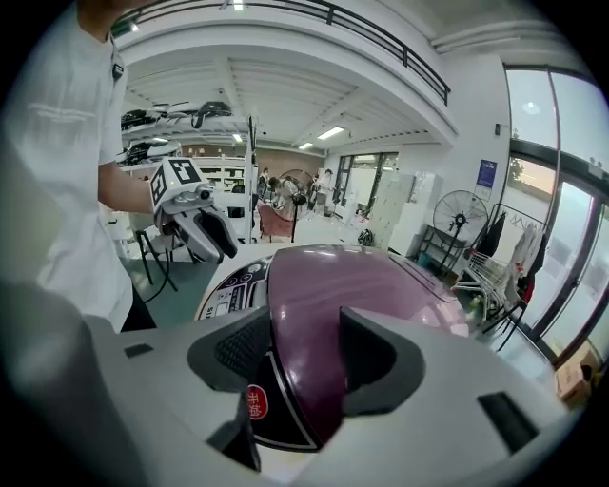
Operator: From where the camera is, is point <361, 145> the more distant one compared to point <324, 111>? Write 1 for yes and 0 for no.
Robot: 1
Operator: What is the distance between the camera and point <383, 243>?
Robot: 3.08m.
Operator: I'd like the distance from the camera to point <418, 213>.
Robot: 2.23m.
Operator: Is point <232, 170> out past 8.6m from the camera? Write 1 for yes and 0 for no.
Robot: 0
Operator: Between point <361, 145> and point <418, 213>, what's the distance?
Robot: 3.28m.
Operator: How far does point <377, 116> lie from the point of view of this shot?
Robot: 2.21m.
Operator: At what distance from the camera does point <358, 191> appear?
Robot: 4.56m.
